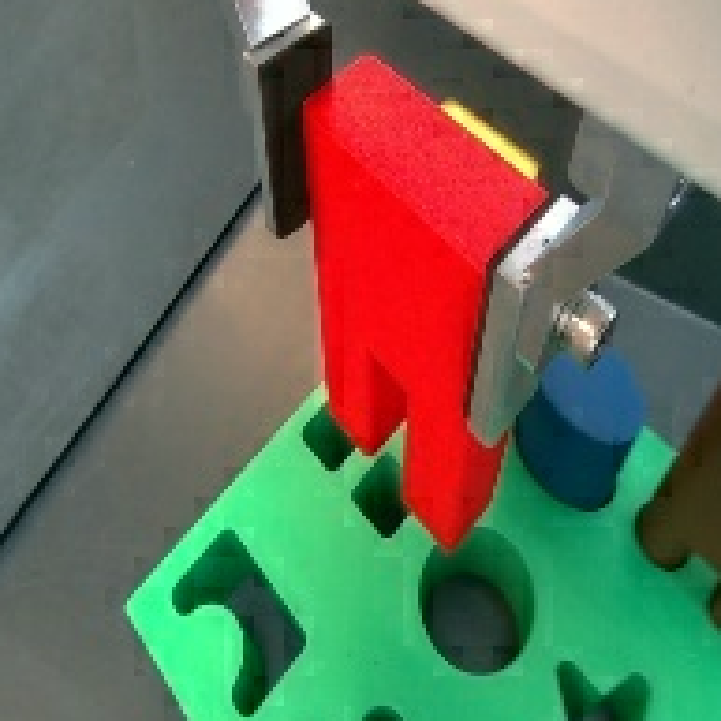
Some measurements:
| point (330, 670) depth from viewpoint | 0.25 metres |
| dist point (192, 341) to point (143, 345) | 0.03 metres |
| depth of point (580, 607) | 0.26 metres |
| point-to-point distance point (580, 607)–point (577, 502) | 0.04 metres |
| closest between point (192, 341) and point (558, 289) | point (558, 289) |
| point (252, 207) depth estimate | 0.46 metres |
